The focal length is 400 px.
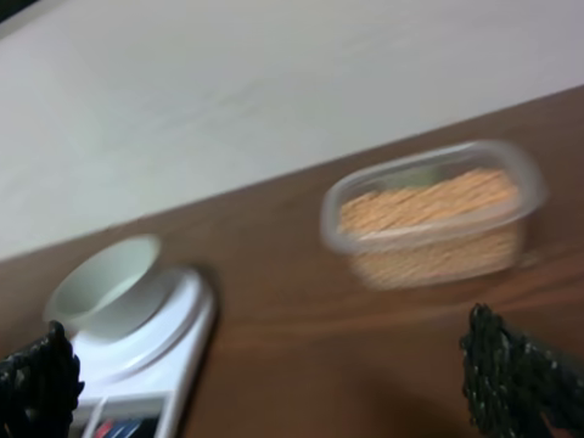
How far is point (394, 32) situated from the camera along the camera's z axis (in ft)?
1.722

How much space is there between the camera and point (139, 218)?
707mm

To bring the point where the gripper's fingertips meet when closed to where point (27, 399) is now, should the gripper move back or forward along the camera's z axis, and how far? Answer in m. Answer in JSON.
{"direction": "back", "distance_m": 0.017}

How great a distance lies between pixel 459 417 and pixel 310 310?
0.491 feet

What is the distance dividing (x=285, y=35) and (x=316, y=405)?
0.455 m

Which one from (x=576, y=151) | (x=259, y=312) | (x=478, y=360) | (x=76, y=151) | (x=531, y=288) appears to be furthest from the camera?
(x=76, y=151)

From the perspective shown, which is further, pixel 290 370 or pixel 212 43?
pixel 212 43

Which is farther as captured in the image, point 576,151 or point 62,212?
point 62,212

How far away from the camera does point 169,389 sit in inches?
12.30

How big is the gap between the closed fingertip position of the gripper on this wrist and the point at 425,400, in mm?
208

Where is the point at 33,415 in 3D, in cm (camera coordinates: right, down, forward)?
(-5.5, 4.2, 8.0)

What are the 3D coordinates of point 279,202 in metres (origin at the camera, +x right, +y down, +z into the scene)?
(-0.019, -0.024, 0.567)

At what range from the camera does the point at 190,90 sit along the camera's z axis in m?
0.575

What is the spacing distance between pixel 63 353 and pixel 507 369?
9.7 cm

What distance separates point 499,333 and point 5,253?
0.950 meters

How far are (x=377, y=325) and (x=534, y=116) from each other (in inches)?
14.58

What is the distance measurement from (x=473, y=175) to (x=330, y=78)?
0.274 metres

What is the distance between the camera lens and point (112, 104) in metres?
0.591

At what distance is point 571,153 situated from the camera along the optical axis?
1.394ft

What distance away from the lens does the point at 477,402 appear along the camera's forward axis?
0.090 metres

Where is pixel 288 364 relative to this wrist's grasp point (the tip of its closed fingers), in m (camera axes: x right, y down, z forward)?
(0.005, 0.084, 0.227)

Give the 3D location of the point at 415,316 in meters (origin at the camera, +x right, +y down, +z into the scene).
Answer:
(0.096, 0.077, 0.318)

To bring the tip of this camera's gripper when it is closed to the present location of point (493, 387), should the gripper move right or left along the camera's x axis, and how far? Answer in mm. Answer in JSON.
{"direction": "right", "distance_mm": 48}

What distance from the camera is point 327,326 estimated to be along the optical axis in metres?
0.342

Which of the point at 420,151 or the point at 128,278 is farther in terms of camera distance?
the point at 420,151

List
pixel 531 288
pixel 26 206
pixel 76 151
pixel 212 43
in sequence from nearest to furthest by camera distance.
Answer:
1. pixel 531 288
2. pixel 212 43
3. pixel 76 151
4. pixel 26 206

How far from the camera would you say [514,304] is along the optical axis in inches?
11.75
